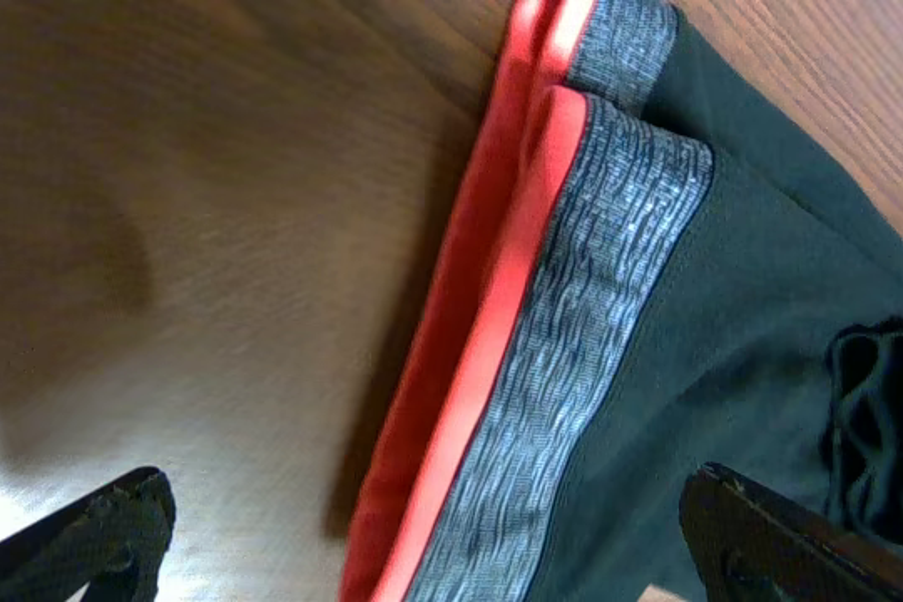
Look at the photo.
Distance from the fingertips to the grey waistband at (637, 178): 0.09 m.
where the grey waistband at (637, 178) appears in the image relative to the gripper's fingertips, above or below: Above.
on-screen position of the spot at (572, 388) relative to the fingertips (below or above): Above.
